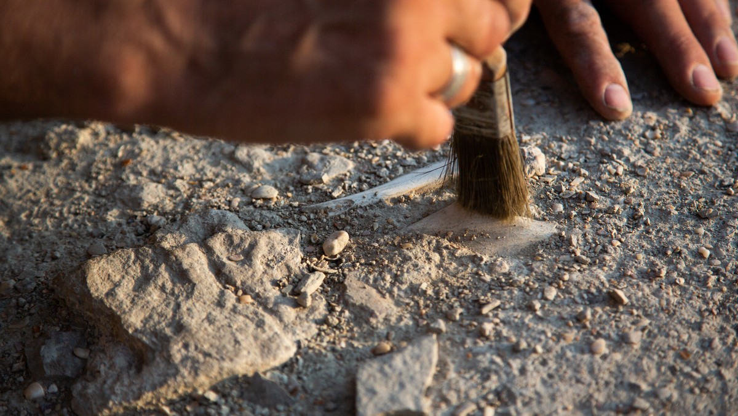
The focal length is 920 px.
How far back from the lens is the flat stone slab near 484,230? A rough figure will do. Maybe 36 centimeters.
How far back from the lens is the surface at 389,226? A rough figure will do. Maybe 37 centimeters.
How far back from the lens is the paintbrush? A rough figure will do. Maybe 35 centimeters.
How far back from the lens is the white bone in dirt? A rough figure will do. Maybe 39 centimeters.
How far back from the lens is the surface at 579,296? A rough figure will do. Maybe 34 centimeters.
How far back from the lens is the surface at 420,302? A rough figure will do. Maybe 34 centimeters.
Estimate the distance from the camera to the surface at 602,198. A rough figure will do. The surface at 602,198 sits about 38 centimeters away.
